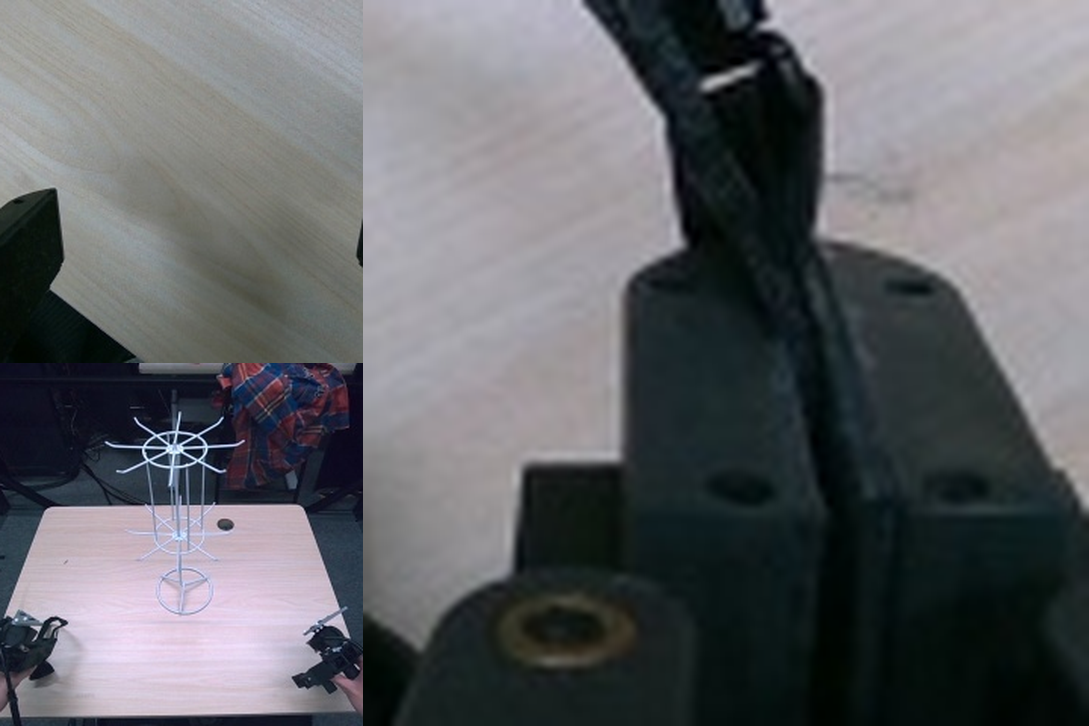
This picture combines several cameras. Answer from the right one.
How do the surface at (x=563, y=435) and the surface at (x=873, y=510) compare, which is closer to the camera?
Answer:
the surface at (x=873, y=510)
Give me the range from the camera to the surface at (x=1078, y=715). (in meters)
Answer:
0.074 meters
Which is farther away in this picture, the surface at (x=858, y=593) or the surface at (x=548, y=283)?
Answer:
the surface at (x=548, y=283)
Which is closer: the surface at (x=653, y=230), the surface at (x=1009, y=661)?
Answer:
the surface at (x=1009, y=661)
I need the actual distance from the surface at (x=563, y=435) to the surface at (x=1009, y=661), not the on-screen one. (in meters)
Answer:
0.092 meters
The surface at (x=858, y=593) from the surface at (x=548, y=283), distance in meters?
Answer:
0.094 meters
